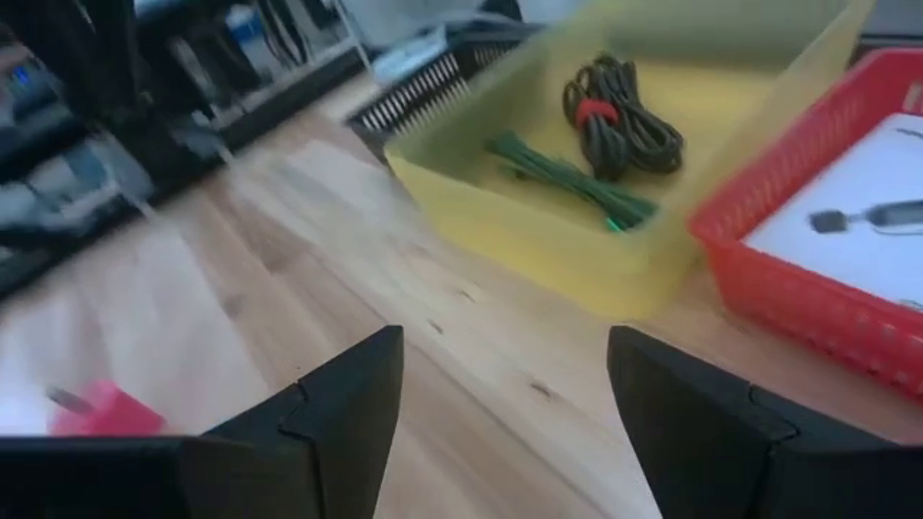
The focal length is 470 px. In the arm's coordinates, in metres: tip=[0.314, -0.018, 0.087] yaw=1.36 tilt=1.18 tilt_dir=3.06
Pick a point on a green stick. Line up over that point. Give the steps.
Green stick: pixel (568, 182)
Going straight down, the gripper lands at: (576, 505)
Error right in the picture ≈ 0.029 m
Error up in the picture ≈ 0.183 m
Picture right, in the arm's axes = (cos(yaw), sin(yaw)) = (cos(1.36), sin(1.36)) = (0.209, 0.978)
Picture up, in the arm's axes = (-sin(yaw), cos(yaw)) = (-0.978, 0.209)
Move = error right × picture right + error up × picture up = 0.029 × (0.209, 0.978) + 0.183 × (-0.978, 0.209) = (-0.173, 0.067) m
Goal = tip + move = (0.314, -0.018) + (-0.173, 0.067) = (0.141, 0.049) m
Length of the move = √((-0.173)² + 0.067²) = 0.186 m
Lined up already (within 0.02 m)? 0.186 ≥ 0.02, so no
